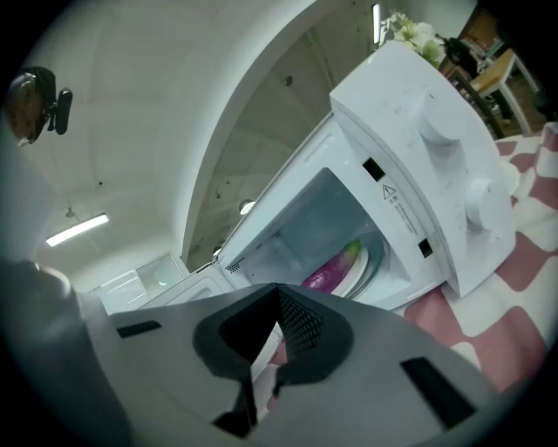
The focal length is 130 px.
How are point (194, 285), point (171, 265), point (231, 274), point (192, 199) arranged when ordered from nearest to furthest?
point (194, 285) → point (231, 274) → point (192, 199) → point (171, 265)

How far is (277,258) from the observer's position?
0.433 meters

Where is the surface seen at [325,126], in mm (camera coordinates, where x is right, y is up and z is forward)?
(46, 97, 113)

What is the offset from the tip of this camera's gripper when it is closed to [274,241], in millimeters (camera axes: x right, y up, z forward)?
(-14, -17, 349)

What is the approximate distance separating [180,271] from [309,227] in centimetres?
345.5

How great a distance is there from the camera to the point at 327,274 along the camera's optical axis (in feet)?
0.719

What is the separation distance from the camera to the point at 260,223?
186 mm

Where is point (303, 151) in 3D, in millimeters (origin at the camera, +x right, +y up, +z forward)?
(26, 76, 131)

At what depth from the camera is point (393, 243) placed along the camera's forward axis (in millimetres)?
115

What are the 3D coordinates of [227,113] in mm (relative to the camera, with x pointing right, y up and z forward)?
(-518, 1069, 1042)

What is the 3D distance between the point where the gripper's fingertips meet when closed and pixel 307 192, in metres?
0.109

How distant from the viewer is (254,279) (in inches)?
12.19

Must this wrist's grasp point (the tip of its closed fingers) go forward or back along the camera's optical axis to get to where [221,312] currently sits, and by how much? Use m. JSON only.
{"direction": "back", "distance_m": 0.049}

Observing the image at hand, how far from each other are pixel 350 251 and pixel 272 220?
0.171 meters

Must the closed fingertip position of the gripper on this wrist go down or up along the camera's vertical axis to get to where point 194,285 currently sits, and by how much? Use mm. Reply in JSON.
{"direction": "down", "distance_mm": 74}

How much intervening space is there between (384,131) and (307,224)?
1.231 ft

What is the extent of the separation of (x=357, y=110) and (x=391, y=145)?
3.6 cm

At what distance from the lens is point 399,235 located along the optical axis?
0.361 feet

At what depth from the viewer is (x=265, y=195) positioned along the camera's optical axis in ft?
0.553

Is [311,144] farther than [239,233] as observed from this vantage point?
No

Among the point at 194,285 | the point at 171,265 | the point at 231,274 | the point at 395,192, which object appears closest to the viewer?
the point at 395,192

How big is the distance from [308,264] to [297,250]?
0.066 m

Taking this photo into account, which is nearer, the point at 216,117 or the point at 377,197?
the point at 377,197

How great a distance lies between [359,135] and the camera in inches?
3.66

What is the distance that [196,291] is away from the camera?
0.700ft

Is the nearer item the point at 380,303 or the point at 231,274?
the point at 380,303

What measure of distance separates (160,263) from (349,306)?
3.665 m
